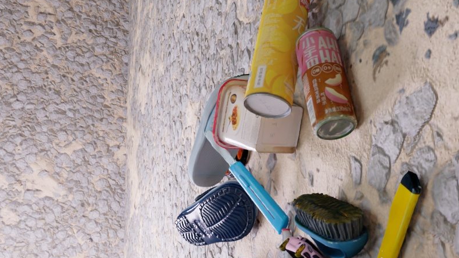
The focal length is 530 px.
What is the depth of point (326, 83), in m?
0.664
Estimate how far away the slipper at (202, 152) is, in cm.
95.6
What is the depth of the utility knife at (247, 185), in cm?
88.1
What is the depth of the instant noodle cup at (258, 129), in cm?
85.4
